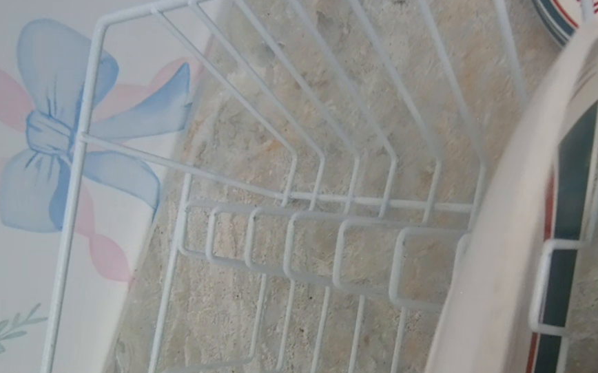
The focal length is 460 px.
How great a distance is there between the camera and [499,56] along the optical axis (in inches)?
9.41

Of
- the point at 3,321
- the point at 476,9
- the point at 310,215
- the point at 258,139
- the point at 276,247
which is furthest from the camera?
the point at 3,321

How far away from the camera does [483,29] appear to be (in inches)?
9.83

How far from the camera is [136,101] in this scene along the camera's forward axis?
428 millimetres

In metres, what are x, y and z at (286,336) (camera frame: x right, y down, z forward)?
(-0.008, 0.090, 0.293)

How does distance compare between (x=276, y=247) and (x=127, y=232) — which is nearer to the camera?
(x=276, y=247)

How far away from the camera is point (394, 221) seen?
26.0cm

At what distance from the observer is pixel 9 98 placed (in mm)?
379

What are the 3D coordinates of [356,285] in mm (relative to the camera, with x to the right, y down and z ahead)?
(33, 53, 260)

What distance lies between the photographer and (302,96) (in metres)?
0.34

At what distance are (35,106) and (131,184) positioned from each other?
8.4 centimetres

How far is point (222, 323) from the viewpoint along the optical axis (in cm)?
34.0

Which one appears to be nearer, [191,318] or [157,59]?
[191,318]

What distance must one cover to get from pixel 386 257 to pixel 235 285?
126 millimetres

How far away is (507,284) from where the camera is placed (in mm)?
69

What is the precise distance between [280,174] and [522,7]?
0.575 feet

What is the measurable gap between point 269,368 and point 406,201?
5.46 inches

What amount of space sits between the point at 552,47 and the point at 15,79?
347mm

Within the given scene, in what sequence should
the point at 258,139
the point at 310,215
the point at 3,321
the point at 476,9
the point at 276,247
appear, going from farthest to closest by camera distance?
the point at 3,321, the point at 258,139, the point at 276,247, the point at 310,215, the point at 476,9

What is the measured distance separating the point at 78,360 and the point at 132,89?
0.23m

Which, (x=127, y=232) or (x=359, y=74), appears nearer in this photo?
(x=359, y=74)

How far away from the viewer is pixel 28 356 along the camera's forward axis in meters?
0.42

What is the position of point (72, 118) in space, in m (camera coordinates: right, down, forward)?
(-0.163, -0.042, 0.404)
